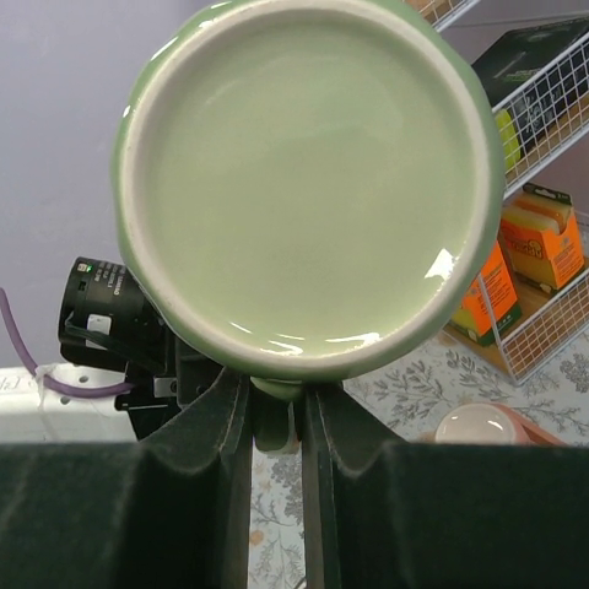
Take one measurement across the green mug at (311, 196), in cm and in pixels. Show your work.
Physical size: about 7.6 cm
Endpoints: (115, 196), (502, 196)
Size in the image = 502 - 115 = 387 px
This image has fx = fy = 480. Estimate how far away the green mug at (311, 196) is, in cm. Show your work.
Depth = focal length * physical size / size in the image = 480 * 7.6 / 387 = 9.4 cm
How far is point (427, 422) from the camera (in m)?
0.592
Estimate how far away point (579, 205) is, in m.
0.652
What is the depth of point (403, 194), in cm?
9.4
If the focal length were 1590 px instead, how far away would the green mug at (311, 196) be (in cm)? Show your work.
Depth = focal length * physical size / size in the image = 1590 * 7.6 / 387 = 31.2 cm
